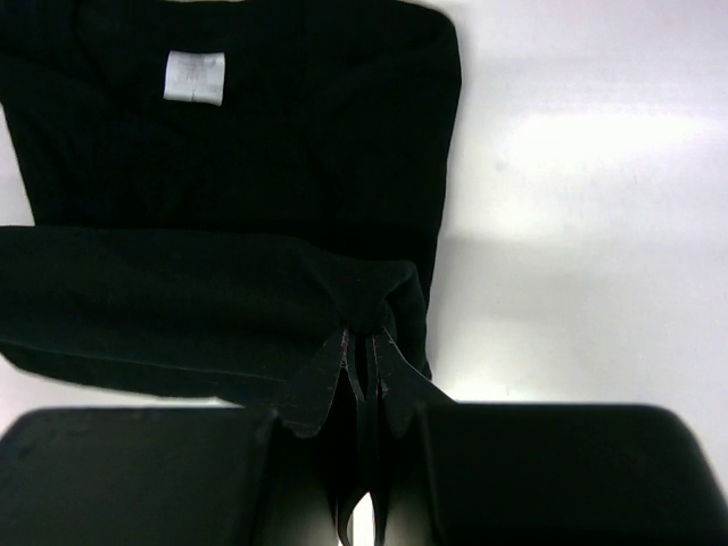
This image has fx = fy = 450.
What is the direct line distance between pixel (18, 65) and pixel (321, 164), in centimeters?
Approx. 20.3 centimeters
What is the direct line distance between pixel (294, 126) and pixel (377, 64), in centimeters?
Approx. 5.6 centimeters
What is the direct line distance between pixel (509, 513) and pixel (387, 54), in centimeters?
Approx. 23.4 centimeters
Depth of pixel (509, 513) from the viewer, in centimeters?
Approx. 2.8 centimeters
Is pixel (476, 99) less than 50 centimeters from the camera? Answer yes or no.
Yes
